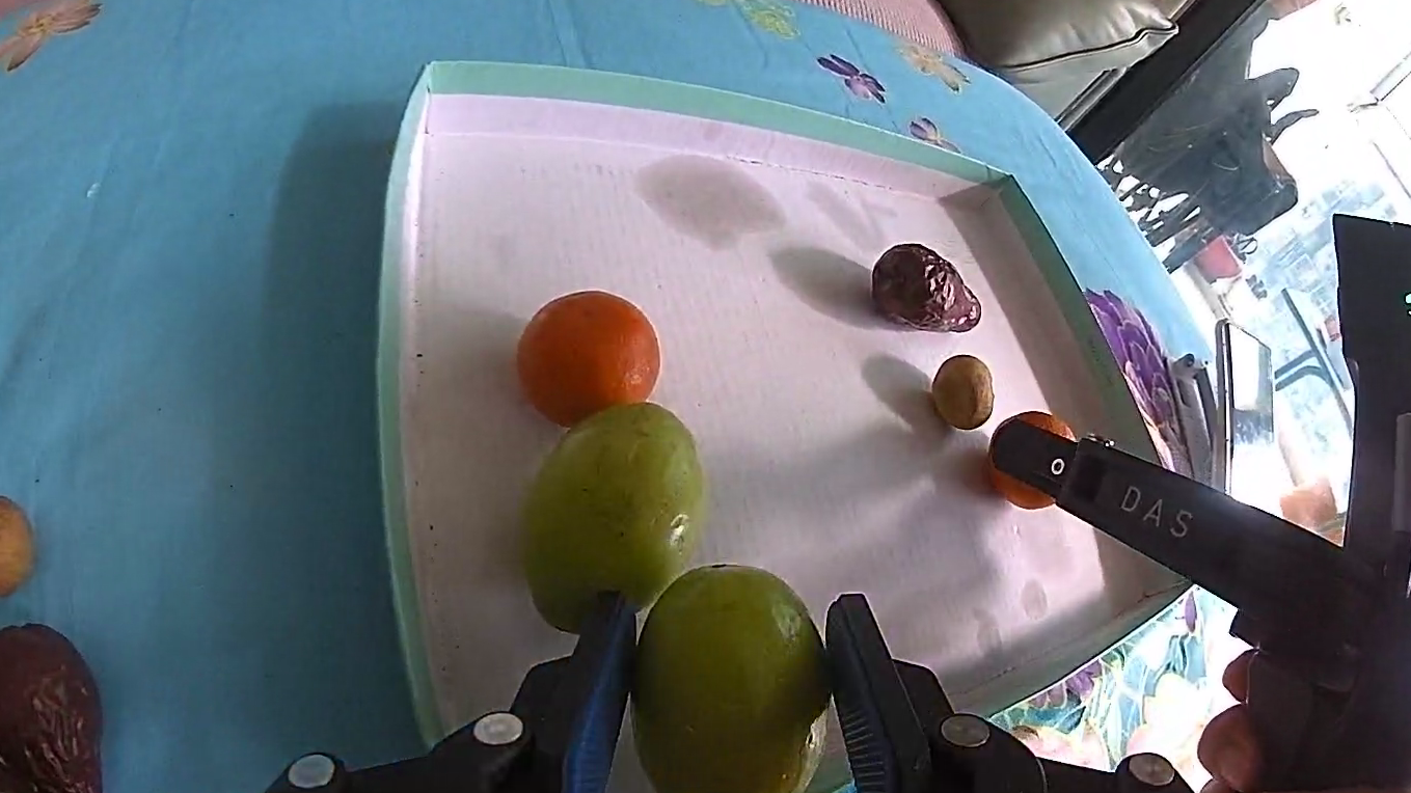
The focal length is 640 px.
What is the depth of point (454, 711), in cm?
12.7
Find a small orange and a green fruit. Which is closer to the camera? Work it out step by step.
Small orange: pixel (588, 354), depth ≈ 14.9 cm
Green fruit: pixel (611, 514), depth ≈ 12.5 cm
Depths: 12.5 < 14.9
Closer to the camera: green fruit
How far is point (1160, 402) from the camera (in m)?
0.34
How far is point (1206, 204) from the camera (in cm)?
99.0
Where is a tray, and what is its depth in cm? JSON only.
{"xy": [743, 218], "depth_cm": 23.7}
